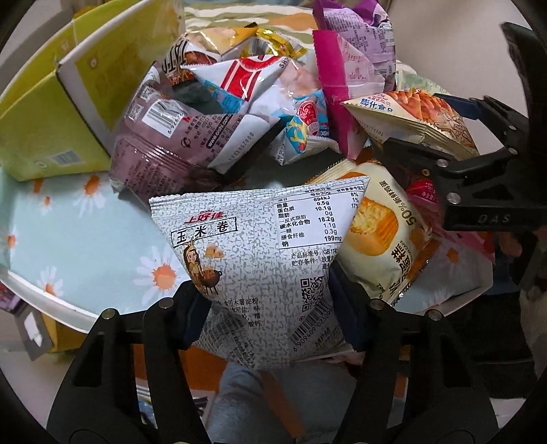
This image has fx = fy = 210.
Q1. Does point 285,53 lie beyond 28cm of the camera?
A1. No

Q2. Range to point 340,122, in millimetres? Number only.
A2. 135

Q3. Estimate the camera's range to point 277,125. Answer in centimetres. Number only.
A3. 12.3

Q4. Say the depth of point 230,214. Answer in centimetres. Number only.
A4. 9.4

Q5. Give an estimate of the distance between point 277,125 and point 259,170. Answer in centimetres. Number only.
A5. 5.6

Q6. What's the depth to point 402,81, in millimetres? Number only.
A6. 199

